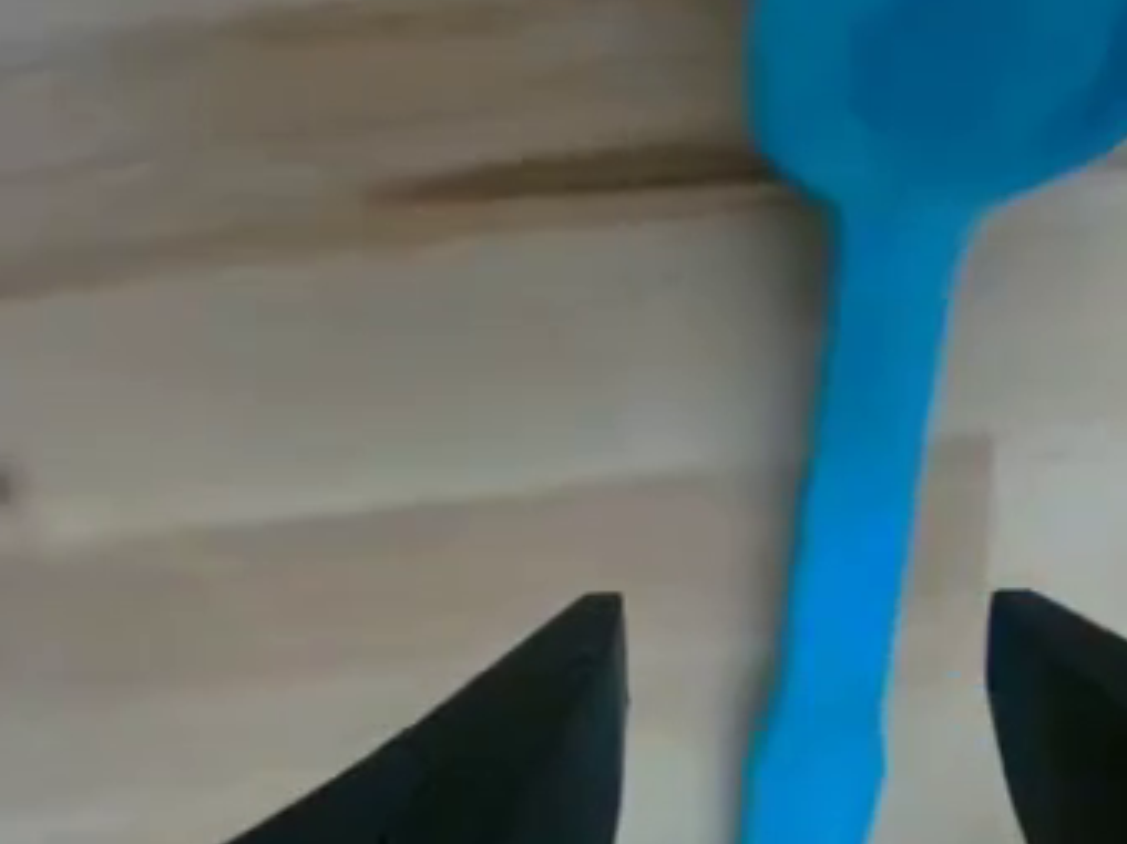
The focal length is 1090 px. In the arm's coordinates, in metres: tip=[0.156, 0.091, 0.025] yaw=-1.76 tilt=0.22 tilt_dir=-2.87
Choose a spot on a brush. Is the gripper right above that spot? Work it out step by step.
Brush: at (902, 340)
Going straight down, the gripper lands at: (785, 461)
Gap right in the picture ≈ 0.013 m
Gap up in the picture ≈ 0.019 m
Picture right, in the arm's axes = (cos(yaw), sin(yaw)) = (cos(-1.76), sin(-1.76)) = (-0.188, -0.982)
Picture up, in the arm's axes = (-sin(yaw), cos(yaw)) = (0.982, -0.188)
Move = gap right * picture right + gap up * picture up = 0.013 * (-0.188, -0.982) + 0.019 * (0.982, -0.188) = (0.016, -0.016) m
Goal = tip + move = (0.156, 0.091) + (0.016, -0.016) = (0.172, 0.075) m
Distance to move = sqrt(0.016^2 + (-0.016)^2) = 0.023 m
Lined up (within 0.02 m)? 0.023 >= 0.02, so no
